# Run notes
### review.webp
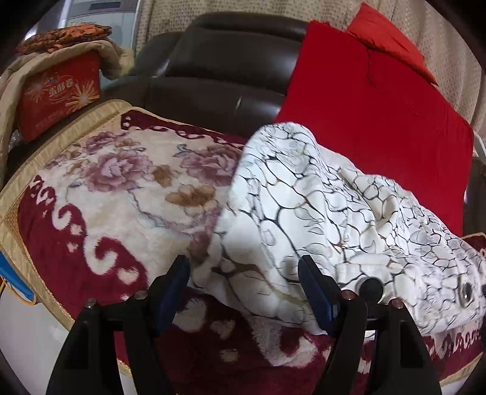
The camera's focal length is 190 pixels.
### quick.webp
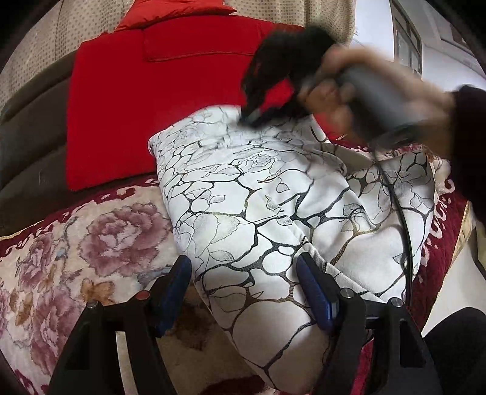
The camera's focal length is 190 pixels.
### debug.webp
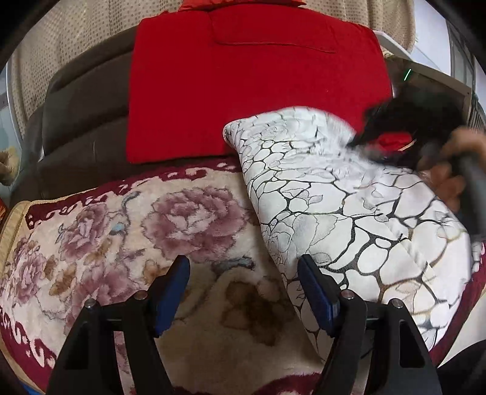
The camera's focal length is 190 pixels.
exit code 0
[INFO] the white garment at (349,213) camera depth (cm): 12.5
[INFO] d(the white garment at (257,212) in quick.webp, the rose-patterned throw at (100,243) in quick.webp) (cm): 21.1
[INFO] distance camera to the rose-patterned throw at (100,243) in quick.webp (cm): 19.2
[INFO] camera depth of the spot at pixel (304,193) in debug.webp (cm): 14.9
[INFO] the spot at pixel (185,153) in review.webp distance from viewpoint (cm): 32.1
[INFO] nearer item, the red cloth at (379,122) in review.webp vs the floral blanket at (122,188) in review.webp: floral blanket
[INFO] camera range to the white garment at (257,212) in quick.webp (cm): 13.3
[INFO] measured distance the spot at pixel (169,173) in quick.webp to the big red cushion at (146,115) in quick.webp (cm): 27.0
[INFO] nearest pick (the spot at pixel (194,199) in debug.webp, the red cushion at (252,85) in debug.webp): spot at pixel (194,199) in debug.webp
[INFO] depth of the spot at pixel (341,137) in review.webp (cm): 40.3
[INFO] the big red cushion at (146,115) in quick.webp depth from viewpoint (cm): 35.2
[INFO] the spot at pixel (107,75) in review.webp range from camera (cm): 40.1
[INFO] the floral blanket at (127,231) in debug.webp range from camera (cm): 21.4
